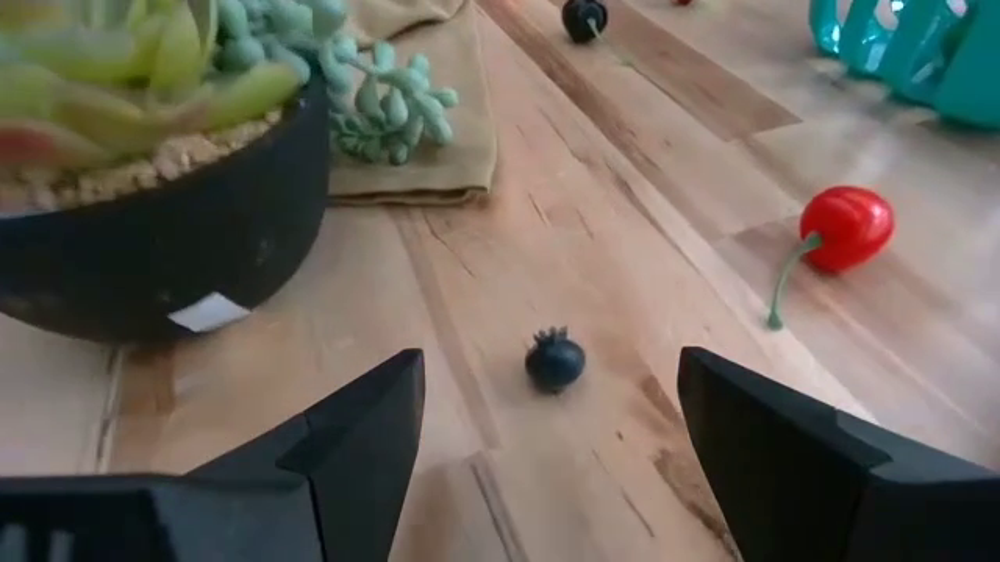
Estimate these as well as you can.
### So which is further, the red cherry or the potted succulent? Reply in plain English.
The red cherry, it's more distant.

### How far off is the small dark berry from whoever took this picture? Use cm. Reply in plain English.
12.6 cm.

### Please work out how wide the small dark berry is. Use cm. Reply in plain English.
Approximately 1.5 cm.

